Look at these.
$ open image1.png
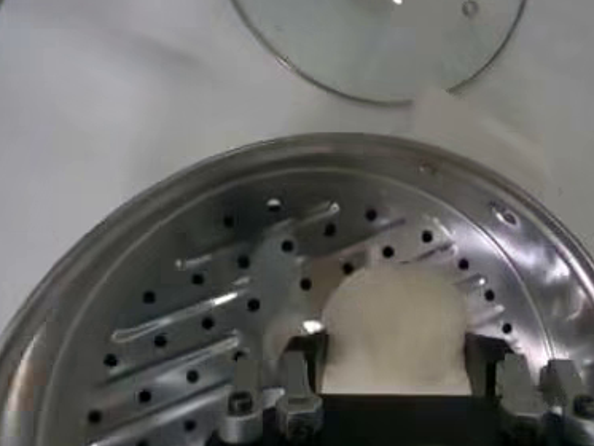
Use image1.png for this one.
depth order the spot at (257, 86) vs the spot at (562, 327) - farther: The spot at (257, 86)
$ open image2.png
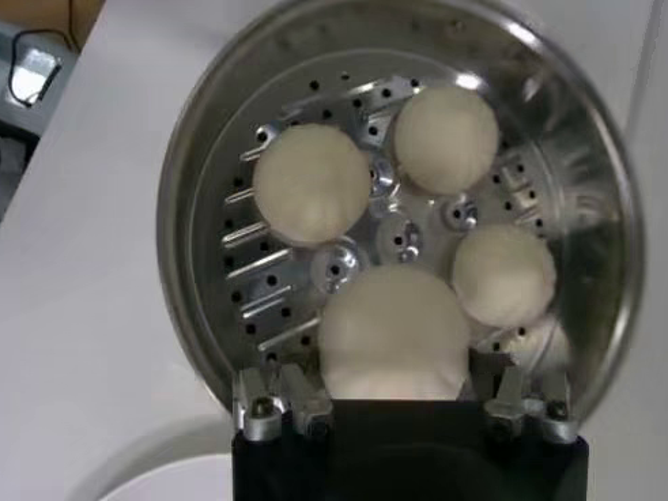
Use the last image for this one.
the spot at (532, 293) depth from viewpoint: 27.9 centimeters
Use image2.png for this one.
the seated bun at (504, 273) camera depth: 28.2 centimeters
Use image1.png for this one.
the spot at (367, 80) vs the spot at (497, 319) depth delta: 15.4 centimeters
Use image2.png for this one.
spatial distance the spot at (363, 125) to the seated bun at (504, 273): 14.4 centimeters
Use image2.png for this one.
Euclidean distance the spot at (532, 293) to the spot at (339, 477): 20.2 centimeters
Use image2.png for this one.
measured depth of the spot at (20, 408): 40.2 centimeters
